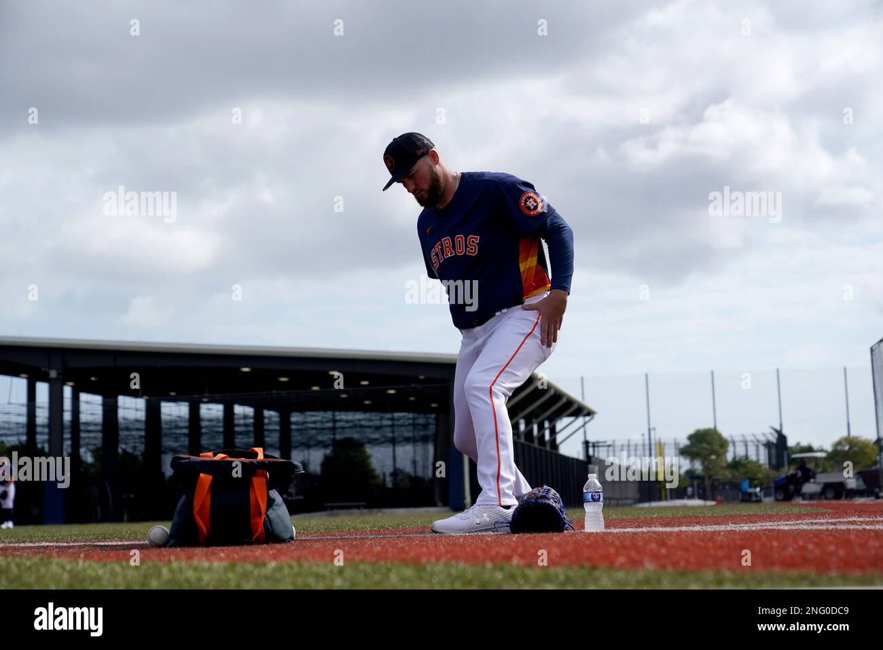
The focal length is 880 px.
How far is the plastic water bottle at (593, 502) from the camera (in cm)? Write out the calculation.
Edge pixels: (592, 473), (594, 532)
Physical size ~ 36.0 cm
Size in the image = sqrt((594 - 592)**2 + (532 - 473)**2) = 59 px
Distance = focal length * physical size / size in the image = 880 * 36.0 / 59 = 536.9 cm
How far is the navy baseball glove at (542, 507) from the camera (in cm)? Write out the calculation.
Edge pixels: (510, 527), (574, 527)
Physical size ~ 33.9 cm
Size in the image = 574 - 510 = 64 px
Distance = focal length * physical size / size in the image = 880 * 33.9 / 64 = 466.1 cm
